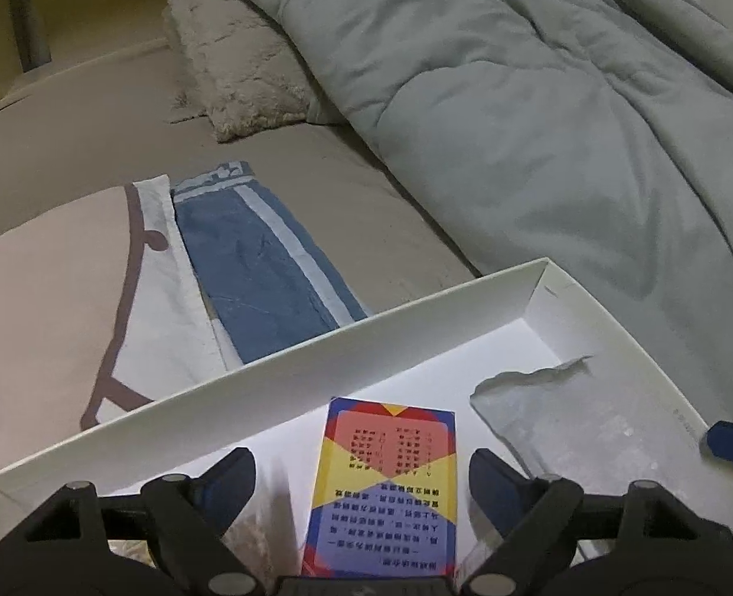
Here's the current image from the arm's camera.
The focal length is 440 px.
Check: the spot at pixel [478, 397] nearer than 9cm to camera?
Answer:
no
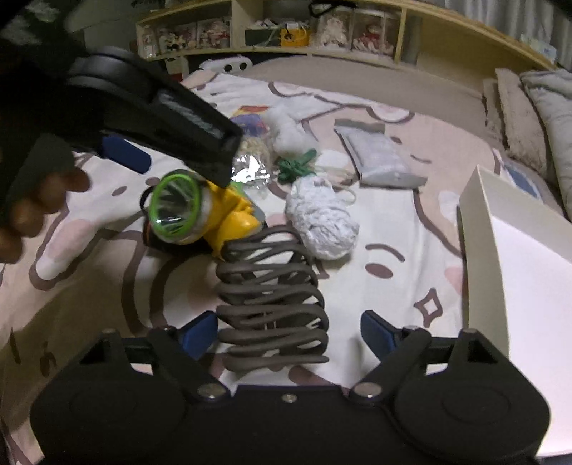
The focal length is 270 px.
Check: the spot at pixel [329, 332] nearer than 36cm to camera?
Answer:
yes
